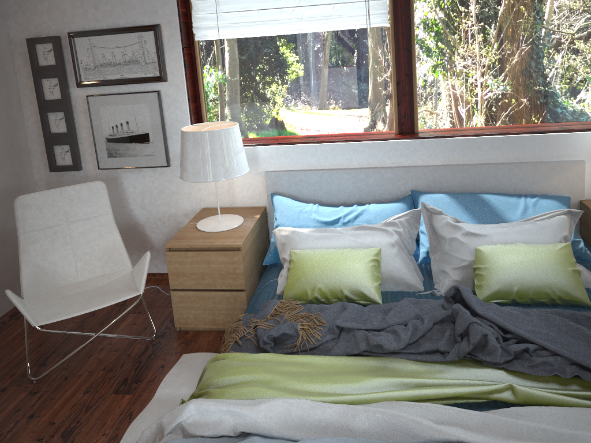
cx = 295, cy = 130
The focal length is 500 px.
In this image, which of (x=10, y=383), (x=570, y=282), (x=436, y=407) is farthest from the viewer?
(x=10, y=383)

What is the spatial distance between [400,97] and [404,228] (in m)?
0.86

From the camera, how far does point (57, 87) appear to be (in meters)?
3.30

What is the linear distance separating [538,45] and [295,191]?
169 centimetres

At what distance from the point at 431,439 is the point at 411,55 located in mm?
2126

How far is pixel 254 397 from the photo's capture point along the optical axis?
167cm

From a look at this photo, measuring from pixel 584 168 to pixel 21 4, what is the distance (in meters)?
3.60

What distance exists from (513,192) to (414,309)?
1.29 meters

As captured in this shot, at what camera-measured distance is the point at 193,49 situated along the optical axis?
3.28 m

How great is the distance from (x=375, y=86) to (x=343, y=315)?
1547 mm

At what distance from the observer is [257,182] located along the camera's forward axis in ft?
10.6

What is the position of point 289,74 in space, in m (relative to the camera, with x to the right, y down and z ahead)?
(-0.04, -0.36, 3.22)

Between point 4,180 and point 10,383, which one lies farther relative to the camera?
point 4,180

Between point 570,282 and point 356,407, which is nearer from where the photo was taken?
point 356,407

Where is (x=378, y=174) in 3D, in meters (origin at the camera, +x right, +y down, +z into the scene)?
(0.50, 0.27, 3.06)

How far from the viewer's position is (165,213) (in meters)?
3.38

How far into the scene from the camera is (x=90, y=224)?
9.93 ft

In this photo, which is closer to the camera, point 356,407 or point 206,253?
point 356,407

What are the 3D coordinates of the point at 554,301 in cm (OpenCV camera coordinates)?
(114, 75, 220)

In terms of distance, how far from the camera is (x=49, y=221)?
9.60 feet

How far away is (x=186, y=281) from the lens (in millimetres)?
2731

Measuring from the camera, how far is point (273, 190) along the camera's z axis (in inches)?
126

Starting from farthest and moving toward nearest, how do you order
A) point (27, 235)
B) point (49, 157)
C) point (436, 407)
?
point (49, 157), point (27, 235), point (436, 407)
